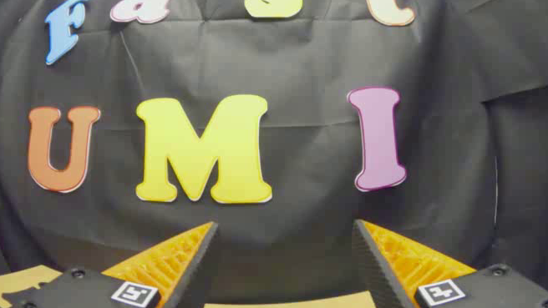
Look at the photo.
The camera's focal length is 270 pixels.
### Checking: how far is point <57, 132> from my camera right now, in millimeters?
586 mm.

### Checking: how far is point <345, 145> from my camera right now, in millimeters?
666 mm.

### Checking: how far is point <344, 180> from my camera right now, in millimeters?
663 mm.

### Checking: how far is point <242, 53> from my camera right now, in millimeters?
674 mm.

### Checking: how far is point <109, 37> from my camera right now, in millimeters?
624 mm.

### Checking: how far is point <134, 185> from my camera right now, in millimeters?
612 mm.

